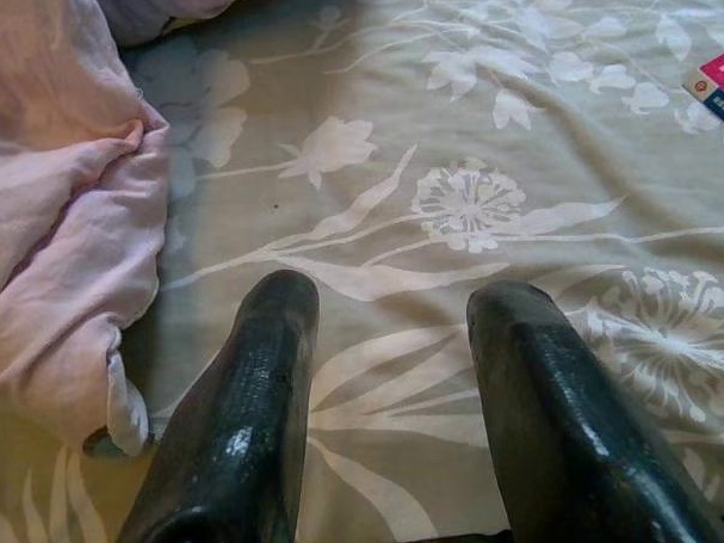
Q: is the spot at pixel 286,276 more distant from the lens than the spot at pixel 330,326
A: nope
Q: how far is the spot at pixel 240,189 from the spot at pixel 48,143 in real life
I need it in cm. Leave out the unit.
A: 8.6
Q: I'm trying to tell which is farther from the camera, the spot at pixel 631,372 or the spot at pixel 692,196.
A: spot at pixel 692,196
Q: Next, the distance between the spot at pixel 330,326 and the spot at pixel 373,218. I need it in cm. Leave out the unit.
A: 6.0
